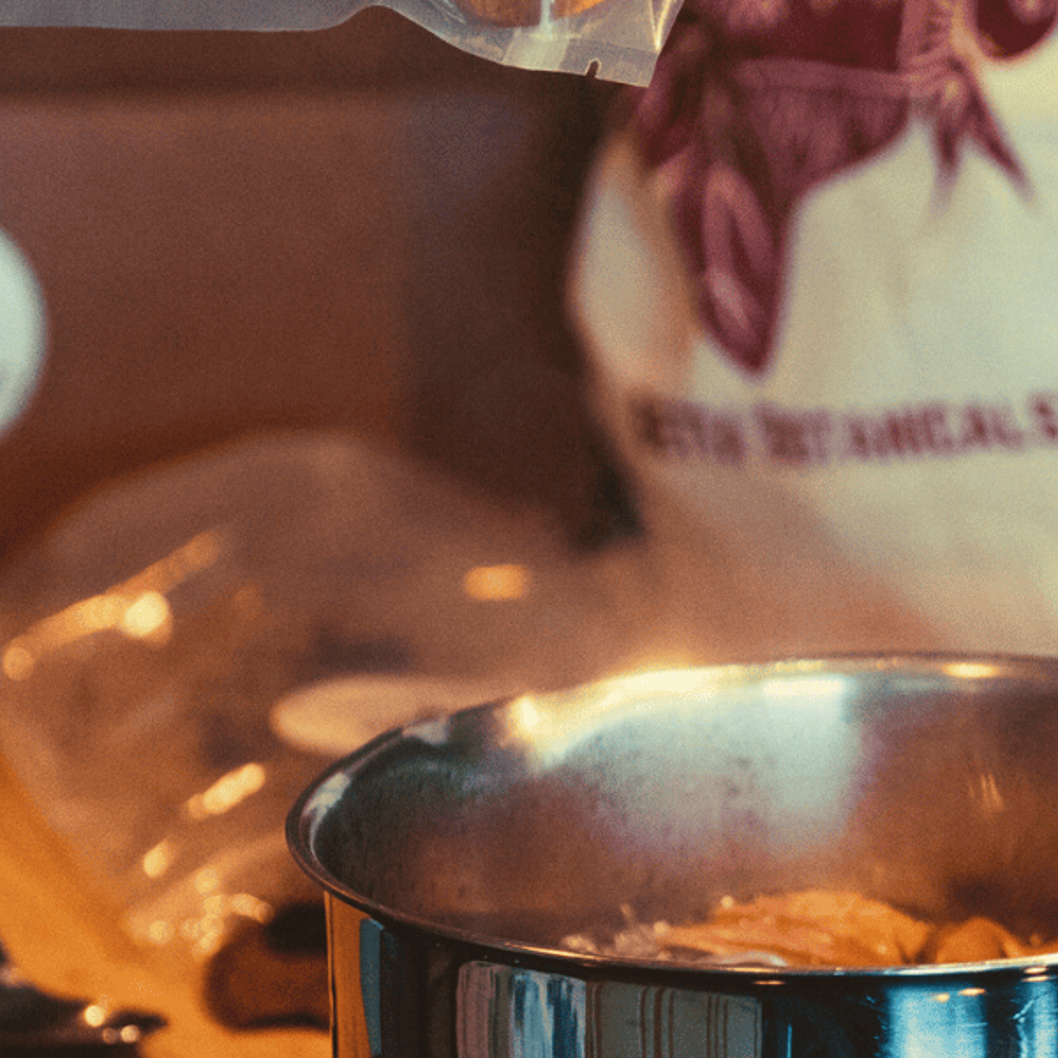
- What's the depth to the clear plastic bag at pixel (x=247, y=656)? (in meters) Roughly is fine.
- Approximately 0.69 meters.
